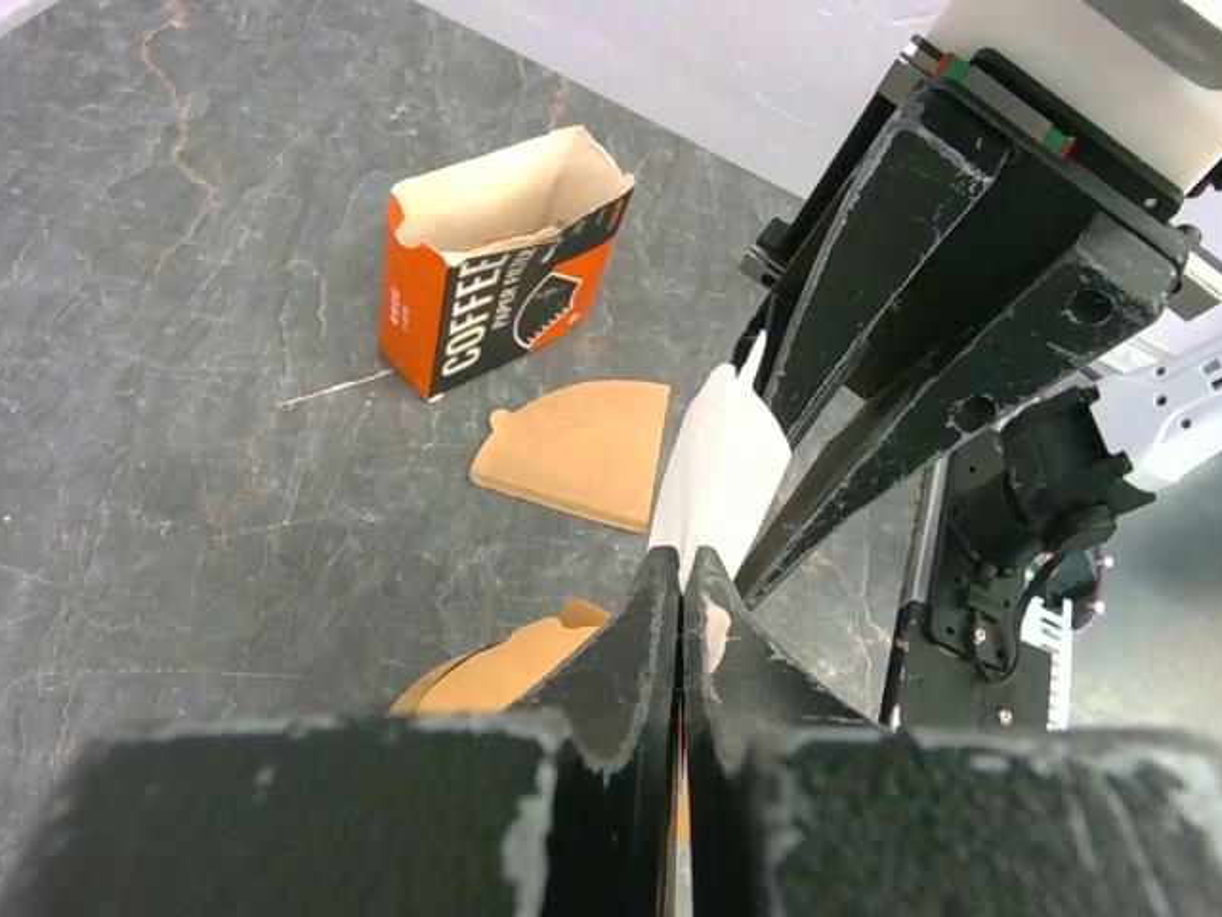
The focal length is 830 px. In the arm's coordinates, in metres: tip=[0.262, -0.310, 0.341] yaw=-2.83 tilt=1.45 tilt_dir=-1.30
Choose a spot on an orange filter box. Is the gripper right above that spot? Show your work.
Orange filter box: at (503, 220)
Spot straight below the gripper: (498, 827)
Gap right in the picture: about -0.045 m
Gap up in the picture: about 0.331 m
Picture right, in the arm's axes = (cos(yaw), sin(yaw)) = (cos(-2.83), sin(-2.83)) = (-0.952, -0.307)
Picture up, in the arm's axes = (-sin(yaw), cos(yaw)) = (0.307, -0.952)
Move = gap right * picture right + gap up * picture up = -0.045 * (-0.952, -0.307) + 0.331 * (0.307, -0.952) = (0.144, -0.301) m
Target = tip + move = (0.262, -0.310) + (0.144, -0.301) = (0.406, -0.611) m
Distance to move = sqrt(0.144^2 + (-0.301)^2) = 0.334 m
Lined up (within 0.02 m)? 0.334 >= 0.02, so no
